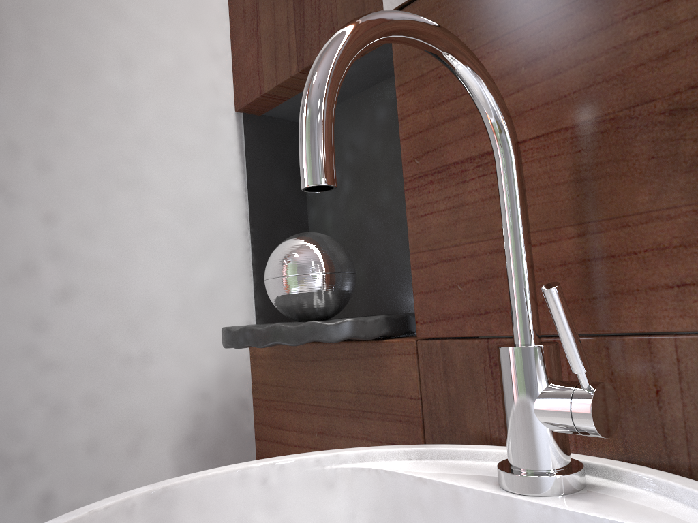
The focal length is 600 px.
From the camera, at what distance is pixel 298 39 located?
0.72 meters

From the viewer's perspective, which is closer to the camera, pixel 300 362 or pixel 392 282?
pixel 300 362

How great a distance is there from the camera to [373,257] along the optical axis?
790 millimetres

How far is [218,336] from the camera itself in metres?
0.78

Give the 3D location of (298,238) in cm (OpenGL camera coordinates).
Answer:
(-5, 2, -66)

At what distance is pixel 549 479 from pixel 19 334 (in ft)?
1.78

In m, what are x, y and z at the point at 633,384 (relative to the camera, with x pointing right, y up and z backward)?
(0.19, -0.08, -0.41)

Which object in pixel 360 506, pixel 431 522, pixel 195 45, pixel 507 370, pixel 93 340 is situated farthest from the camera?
pixel 195 45

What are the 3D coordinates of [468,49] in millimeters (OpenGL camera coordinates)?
(79, 141, -402)

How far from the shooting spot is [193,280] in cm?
77

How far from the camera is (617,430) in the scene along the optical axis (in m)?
0.42

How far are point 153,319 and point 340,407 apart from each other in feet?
0.84

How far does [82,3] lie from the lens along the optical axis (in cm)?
72

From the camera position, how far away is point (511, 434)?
41 centimetres

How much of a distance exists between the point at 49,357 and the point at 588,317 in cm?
55

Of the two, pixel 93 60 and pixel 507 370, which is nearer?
pixel 507 370

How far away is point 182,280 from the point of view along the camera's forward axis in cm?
76

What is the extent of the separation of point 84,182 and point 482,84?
49cm

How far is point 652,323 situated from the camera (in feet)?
1.31

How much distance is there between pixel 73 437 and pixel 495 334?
472mm

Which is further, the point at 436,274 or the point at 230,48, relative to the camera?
the point at 230,48

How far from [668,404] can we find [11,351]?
0.61 m

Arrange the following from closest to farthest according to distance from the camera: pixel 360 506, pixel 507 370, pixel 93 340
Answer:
pixel 507 370, pixel 360 506, pixel 93 340
